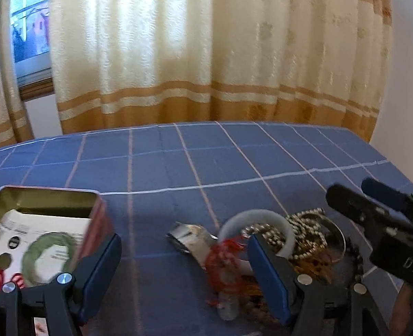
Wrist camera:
Estimate the camera's range to the red tassel at (223, 259). (in centimeters)
15.5 cm
i need the depth for the open pink tin at (9, 192)
(in centimeters)
16.7 cm
From this vantage point, how far off is pixel (259, 77) (centimeters)?
75.6 cm
Is pixel (115, 66) located more distant from the camera compared to pixel (339, 241)?
yes
